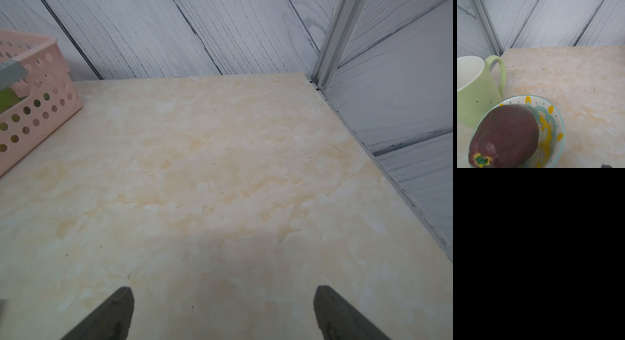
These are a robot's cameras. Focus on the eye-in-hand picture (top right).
Aligning the claw with the dark red fruit at <506, 136> in the gripper's frame takes 3.3 centimetres to the left and 0.9 centimetres up.
To point right at the green mug at <460, 94>, I need to shift 8.8 centimetres to the left and 3.7 centimetres up.
The bowl at <553, 119> sits 6.7 centimetres from the gripper's fingertips.
